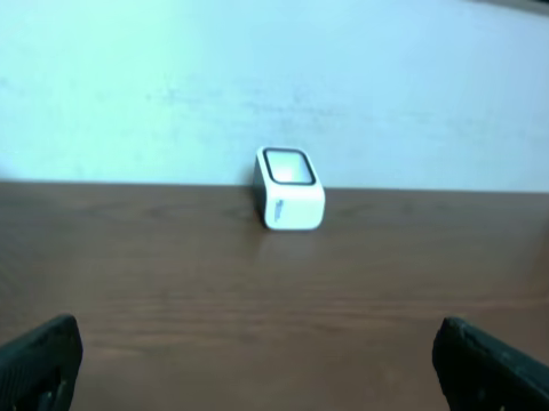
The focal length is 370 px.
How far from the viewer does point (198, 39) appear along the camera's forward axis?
0.531 meters

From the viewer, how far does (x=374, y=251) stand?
1.729ft

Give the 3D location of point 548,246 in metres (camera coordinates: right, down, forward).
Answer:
(0.461, 0.069, 0.645)

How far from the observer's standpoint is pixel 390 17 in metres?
0.606

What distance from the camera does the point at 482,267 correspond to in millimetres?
537

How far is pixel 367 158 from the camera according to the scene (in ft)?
2.336

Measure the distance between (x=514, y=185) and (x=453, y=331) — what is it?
3.053 ft

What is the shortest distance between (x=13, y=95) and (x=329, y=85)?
1.556 feet

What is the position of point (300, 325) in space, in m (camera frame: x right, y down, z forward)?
(0.025, 0.120, 0.370)

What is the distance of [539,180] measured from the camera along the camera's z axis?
887 millimetres

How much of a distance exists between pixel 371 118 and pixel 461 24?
0.706 feet

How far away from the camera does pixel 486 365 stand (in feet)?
0.249

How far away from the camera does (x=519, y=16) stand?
67.8cm

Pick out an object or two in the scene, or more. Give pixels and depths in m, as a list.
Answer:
- scanner (289, 190): 0.516 m

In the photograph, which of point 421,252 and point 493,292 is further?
point 421,252

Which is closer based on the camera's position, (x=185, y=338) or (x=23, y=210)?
(x=185, y=338)

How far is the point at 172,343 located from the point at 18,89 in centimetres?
41.9

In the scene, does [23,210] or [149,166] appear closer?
[23,210]
